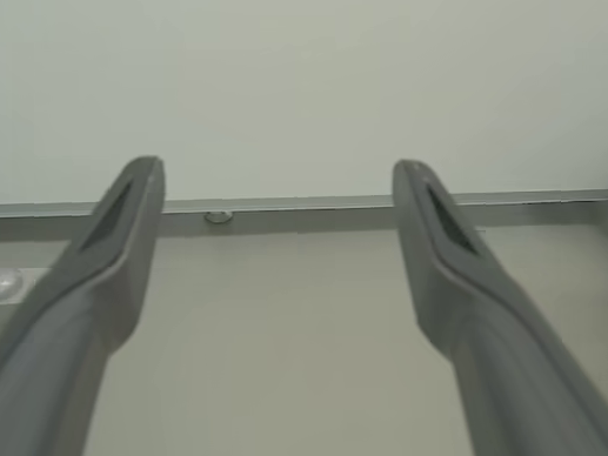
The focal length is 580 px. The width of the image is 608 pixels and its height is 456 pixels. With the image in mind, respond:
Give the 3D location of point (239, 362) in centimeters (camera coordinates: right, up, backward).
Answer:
(-7.4, -15.4, -66.5)

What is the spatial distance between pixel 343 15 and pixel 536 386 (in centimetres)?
58.4

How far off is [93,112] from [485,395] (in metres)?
0.629

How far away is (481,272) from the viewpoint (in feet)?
0.304

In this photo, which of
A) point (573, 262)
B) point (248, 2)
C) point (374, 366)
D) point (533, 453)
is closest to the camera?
point (533, 453)

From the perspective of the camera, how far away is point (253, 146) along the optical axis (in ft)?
2.281

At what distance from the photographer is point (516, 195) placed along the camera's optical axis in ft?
2.671

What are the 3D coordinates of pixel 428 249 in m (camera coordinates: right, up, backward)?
(0.021, -0.003, -0.100)

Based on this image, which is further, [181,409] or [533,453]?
[181,409]

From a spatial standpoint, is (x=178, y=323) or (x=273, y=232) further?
(x=273, y=232)

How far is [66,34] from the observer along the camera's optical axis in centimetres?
56.8

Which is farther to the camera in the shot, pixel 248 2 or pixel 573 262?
pixel 573 262

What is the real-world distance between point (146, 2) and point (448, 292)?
556 mm

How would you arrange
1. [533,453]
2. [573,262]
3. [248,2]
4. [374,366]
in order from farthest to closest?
[573,262]
[374,366]
[248,2]
[533,453]

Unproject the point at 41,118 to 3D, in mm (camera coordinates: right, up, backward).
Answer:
(-299, 126, -626)

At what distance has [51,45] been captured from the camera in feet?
1.883

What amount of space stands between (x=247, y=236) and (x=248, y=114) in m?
0.216

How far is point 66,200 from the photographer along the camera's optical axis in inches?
27.76

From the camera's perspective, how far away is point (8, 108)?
2.009ft

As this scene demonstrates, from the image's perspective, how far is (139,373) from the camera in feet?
2.102

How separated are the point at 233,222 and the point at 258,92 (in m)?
0.252

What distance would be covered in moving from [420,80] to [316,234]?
0.275 m

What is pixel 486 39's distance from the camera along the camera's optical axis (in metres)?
0.648
